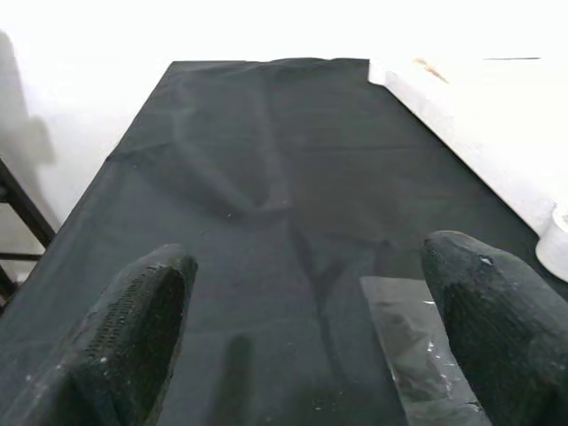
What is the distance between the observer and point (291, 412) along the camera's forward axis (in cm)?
17.3

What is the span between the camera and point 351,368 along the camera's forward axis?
0.193 meters

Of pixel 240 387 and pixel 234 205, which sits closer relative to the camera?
pixel 240 387

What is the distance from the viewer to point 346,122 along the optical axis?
1.516ft

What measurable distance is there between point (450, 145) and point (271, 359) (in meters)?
0.324

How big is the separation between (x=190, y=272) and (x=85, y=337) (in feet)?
0.109

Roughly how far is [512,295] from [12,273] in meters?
1.208

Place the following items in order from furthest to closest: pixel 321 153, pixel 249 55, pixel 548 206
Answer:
pixel 249 55, pixel 321 153, pixel 548 206

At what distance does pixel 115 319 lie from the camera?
67 millimetres

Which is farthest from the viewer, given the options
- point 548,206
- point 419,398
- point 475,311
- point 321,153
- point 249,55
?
point 249,55

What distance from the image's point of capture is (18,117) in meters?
0.787

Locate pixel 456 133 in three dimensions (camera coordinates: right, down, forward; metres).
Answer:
(0.187, -0.088, 0.396)

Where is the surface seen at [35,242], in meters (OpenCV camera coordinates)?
(-0.653, 0.077, 0.934)

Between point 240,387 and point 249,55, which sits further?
point 249,55

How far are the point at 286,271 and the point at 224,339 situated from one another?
0.215ft

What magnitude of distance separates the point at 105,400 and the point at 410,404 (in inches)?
6.38

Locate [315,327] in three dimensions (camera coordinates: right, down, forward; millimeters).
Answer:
(17, 68, 214)

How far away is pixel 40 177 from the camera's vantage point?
87.0cm

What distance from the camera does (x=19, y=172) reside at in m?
0.859

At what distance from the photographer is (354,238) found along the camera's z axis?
281mm

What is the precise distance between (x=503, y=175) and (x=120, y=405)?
360 mm

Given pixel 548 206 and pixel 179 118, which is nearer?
pixel 548 206

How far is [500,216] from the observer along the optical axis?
0.307 meters
